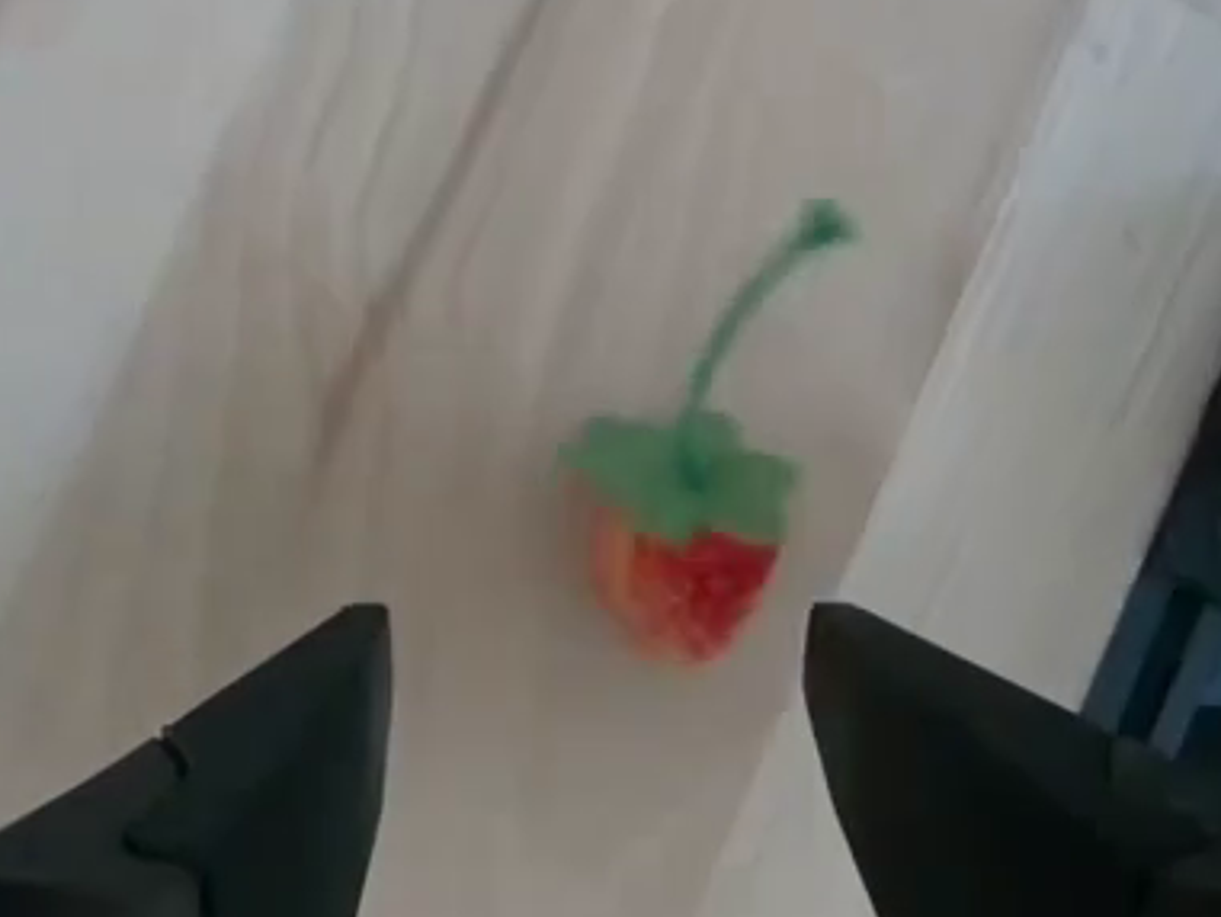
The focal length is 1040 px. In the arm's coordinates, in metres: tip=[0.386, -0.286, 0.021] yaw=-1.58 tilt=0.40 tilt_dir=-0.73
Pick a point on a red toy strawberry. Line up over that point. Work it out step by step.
Red toy strawberry: at (687, 488)
Where the gripper would land: (552, 624)
Error right in the image: about 0.017 m
Error up in the image: about 0.017 m
Image right, in the arm's axes = (cos(yaw), sin(yaw)) = (cos(-1.58), sin(-1.58)) = (-0.009, -1.000)
Image up, in the arm's axes = (-sin(yaw), cos(yaw)) = (1.000, -0.009)
Move = error right * image right + error up * image up = 0.017 * (-0.009, -1.000) + 0.017 * (1.000, -0.009) = (0.017, -0.017) m
Goal = tip + move = (0.386, -0.286) + (0.017, -0.017) = (0.403, -0.303) m
Distance to move = sqrt(0.017^2 + (-0.017)^2) = 0.024 m
Already lined up (within 0.02 m)? 0.024 >= 0.02, so no
